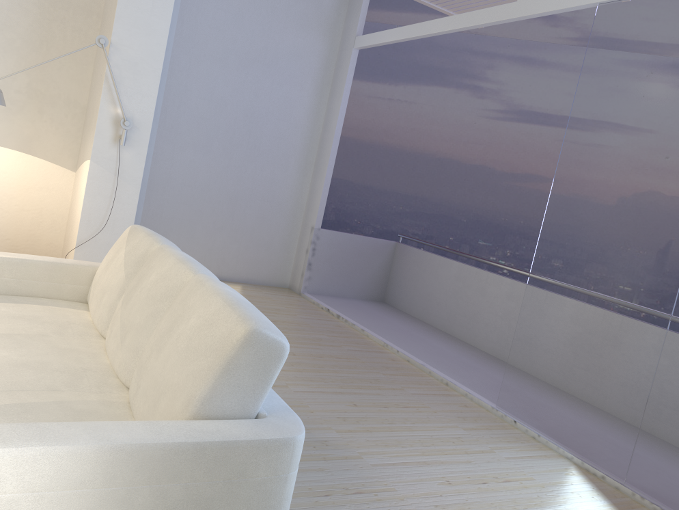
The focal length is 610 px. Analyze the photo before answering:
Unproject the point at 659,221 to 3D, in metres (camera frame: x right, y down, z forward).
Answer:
(1.74, -0.18, 3.31)

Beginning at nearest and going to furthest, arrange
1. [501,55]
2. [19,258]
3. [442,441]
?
[19,258]
[442,441]
[501,55]

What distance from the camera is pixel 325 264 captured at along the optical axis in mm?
6841

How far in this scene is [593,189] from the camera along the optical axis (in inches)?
146

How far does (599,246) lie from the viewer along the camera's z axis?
3607 mm

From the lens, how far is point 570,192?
3842 mm

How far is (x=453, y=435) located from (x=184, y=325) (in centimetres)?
214

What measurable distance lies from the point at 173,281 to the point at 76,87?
9.64 ft

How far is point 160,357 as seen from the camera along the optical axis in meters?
1.96

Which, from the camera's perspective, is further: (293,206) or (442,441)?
(293,206)

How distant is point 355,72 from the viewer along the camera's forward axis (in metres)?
10.0

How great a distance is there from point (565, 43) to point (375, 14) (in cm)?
316

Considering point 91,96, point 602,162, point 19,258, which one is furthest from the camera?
point 91,96

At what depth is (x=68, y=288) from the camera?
126 inches

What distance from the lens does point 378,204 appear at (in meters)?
9.95

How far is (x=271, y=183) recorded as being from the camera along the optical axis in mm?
6689

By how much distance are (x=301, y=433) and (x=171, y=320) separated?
65 cm

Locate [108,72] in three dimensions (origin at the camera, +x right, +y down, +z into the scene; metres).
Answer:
(-1.51, -1.20, 3.96)

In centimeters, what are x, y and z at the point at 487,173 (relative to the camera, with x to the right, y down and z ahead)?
(228, -125, 933)

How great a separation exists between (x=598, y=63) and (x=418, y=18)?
6.85m

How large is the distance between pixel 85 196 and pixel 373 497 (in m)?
2.74

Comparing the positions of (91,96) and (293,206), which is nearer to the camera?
(91,96)

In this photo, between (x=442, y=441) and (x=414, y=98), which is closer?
(x=442, y=441)
